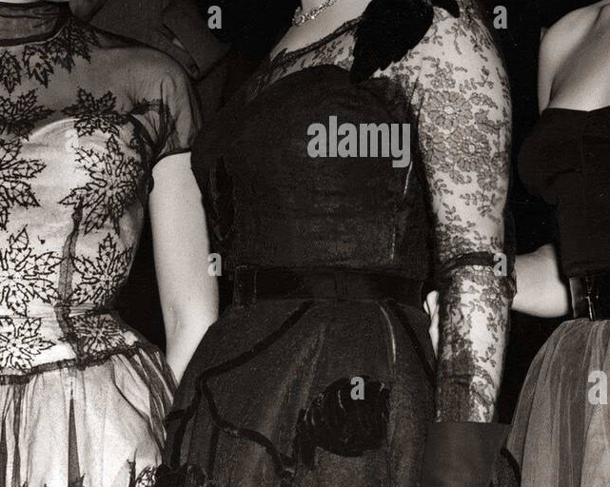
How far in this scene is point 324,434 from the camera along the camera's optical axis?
6.68 feet

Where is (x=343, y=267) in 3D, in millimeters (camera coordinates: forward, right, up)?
(2063, 56, -35)

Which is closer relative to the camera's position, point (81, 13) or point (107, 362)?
point (107, 362)

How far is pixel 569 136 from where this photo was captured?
2114 millimetres

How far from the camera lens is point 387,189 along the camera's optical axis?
80.5 inches

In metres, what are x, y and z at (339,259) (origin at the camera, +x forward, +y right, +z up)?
(2.06, 0.05, -0.02)

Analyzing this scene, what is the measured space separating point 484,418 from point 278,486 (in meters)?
0.32

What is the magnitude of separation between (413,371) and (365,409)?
9 centimetres

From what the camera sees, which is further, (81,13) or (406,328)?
(81,13)

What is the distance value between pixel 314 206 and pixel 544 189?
374mm

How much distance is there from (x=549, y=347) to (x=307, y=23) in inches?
24.7

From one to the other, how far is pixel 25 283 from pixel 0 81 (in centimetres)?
34

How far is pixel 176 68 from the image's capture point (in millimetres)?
2371

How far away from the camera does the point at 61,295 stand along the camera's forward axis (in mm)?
2238

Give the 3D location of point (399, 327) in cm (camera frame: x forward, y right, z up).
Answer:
(206, 14, -12)

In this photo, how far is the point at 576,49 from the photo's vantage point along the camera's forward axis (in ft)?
7.40

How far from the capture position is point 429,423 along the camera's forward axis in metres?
2.05

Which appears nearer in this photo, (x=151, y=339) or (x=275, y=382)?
(x=275, y=382)

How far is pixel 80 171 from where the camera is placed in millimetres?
2247

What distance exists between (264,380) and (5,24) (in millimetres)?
770

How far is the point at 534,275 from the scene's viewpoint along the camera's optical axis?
226cm
